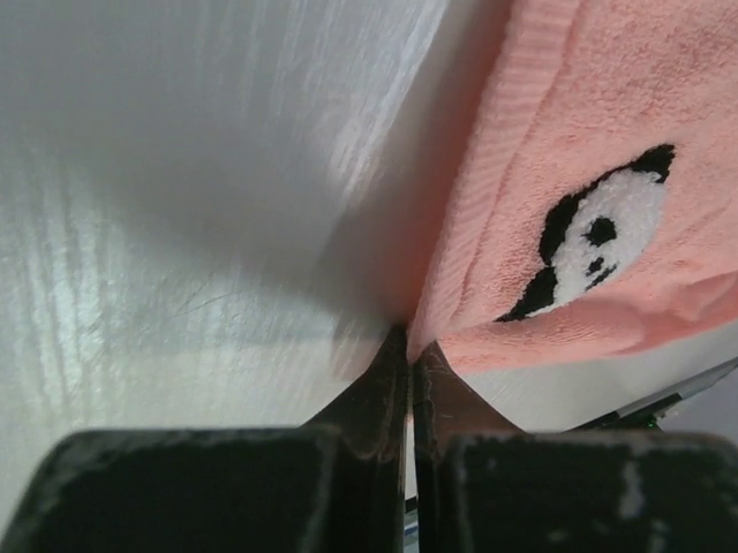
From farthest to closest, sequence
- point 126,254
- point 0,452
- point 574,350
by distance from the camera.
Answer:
point 574,350, point 0,452, point 126,254

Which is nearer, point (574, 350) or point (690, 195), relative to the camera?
point (690, 195)

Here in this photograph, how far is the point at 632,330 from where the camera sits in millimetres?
214

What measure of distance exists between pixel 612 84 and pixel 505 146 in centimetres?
2.8

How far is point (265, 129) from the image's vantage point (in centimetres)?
7.6

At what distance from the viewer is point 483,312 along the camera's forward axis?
14.9 centimetres

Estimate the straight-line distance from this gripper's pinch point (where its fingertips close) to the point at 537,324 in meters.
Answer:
0.055

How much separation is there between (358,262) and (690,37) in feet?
0.288

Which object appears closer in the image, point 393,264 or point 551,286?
point 393,264

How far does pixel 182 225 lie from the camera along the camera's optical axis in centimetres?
8.3

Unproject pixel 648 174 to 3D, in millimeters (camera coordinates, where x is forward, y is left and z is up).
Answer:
(136, -81, 30)

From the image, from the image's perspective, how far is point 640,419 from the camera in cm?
59.5

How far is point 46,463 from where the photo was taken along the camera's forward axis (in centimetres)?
3.6

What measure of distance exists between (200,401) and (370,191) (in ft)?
0.227

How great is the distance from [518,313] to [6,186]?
0.434ft

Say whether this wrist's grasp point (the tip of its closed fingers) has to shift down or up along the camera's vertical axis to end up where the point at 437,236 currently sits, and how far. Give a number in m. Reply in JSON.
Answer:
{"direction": "up", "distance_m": 0.028}

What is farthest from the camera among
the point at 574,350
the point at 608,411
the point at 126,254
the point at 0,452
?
the point at 608,411

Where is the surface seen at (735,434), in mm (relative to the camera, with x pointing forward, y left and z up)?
(744, -595, -258)

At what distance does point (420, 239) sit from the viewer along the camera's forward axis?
114 millimetres

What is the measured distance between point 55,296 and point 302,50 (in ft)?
0.180

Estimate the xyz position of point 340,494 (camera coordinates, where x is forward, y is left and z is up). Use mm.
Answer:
(39, 2, -17)

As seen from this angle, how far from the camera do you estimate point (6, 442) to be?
106mm

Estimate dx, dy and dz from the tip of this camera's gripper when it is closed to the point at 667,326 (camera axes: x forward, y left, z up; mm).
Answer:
(90, -139, -7)

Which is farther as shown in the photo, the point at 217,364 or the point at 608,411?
the point at 608,411

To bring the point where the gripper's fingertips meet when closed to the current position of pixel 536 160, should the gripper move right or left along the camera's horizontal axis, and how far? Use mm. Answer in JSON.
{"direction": "right", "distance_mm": 26}

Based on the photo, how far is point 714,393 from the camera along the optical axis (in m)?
0.767

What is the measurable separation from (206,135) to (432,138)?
40 millimetres
